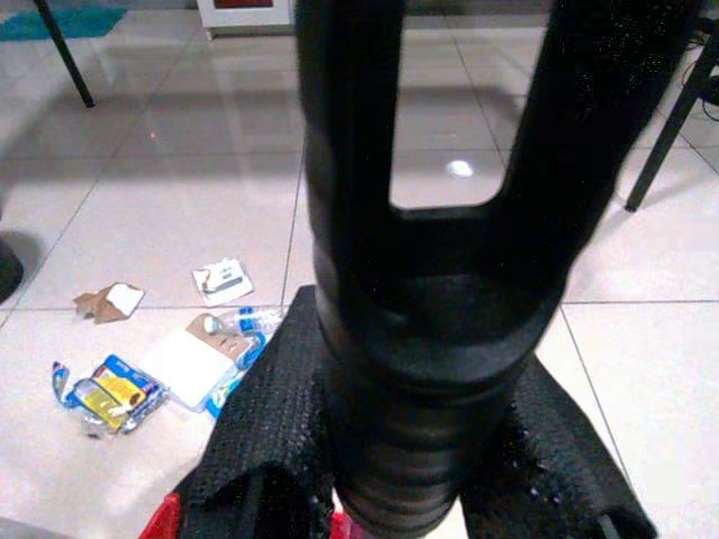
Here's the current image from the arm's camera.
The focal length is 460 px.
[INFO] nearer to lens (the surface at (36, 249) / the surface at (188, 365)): The surface at (188, 365)
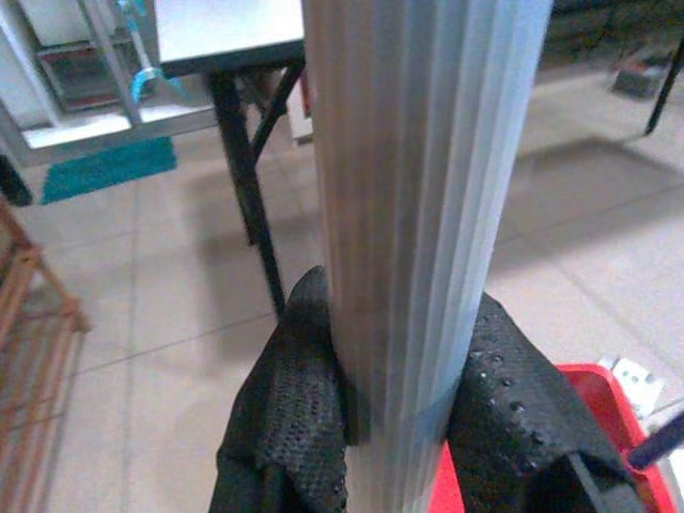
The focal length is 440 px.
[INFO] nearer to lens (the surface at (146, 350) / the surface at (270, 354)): The surface at (270, 354)
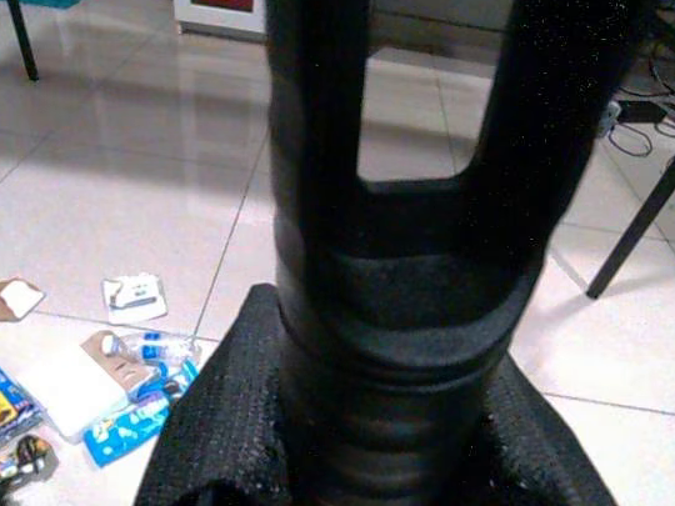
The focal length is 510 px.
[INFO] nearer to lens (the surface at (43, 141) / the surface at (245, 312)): The surface at (245, 312)
